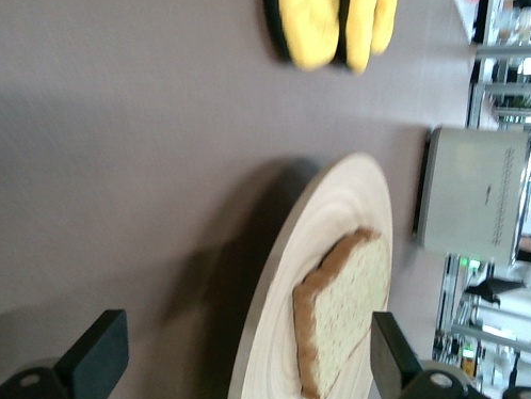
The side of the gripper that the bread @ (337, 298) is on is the right.
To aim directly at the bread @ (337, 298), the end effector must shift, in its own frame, down.
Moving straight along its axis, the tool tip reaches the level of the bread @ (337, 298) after 0.170 m.
